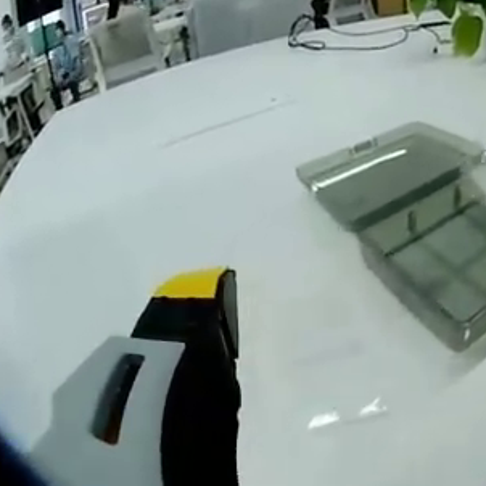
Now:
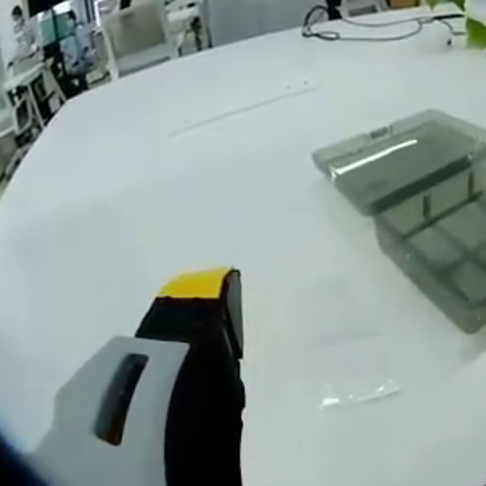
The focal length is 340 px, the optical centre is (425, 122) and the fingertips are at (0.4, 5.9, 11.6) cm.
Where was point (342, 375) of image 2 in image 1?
[332, 393]
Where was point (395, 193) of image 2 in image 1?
[379, 210]
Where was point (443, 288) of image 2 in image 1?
[429, 307]
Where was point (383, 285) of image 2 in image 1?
[369, 303]
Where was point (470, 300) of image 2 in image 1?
[457, 319]
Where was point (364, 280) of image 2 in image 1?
[350, 298]
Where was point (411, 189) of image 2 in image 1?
[395, 204]
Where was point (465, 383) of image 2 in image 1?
[454, 401]
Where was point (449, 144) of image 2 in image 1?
[434, 156]
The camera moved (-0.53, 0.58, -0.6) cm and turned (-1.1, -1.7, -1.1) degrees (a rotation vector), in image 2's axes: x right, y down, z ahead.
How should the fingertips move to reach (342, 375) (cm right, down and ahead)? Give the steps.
Same point in image 1: (332, 393)
Lens distortion: too large to triangulate
Depth by eye ≈ 16.2 cm
Right of the camera ≈ -5.1 cm
Down from the camera ≈ 15.6 cm
From the fingertips = (right, down, depth) - fingertips = (-5.1, 15.6, 16.2) - (0.4, 5.9, 11.6) = (-5.5, 9.7, 4.6) cm
Between the fingers? no
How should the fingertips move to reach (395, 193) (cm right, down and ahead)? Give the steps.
Same point in image 1: (379, 210)
Lens distortion: small
With the camera's turn undone = (379, 210) rotated by (1.1, 1.7, 1.1) degrees = (388, 202)
Parallax in y = 202 - 193 = 9 px, too small to triangulate
Depth by eye ≈ 26.1 cm
Right of the camera ≈ -2.4 cm
Down from the camera ≈ 5.6 cm
From the fingertips = (right, down, depth) - fingertips = (-2.4, 5.6, 26.1) - (0.4, 5.9, 11.6) = (-2.8, -0.3, 14.5) cm
Between the fingers? no
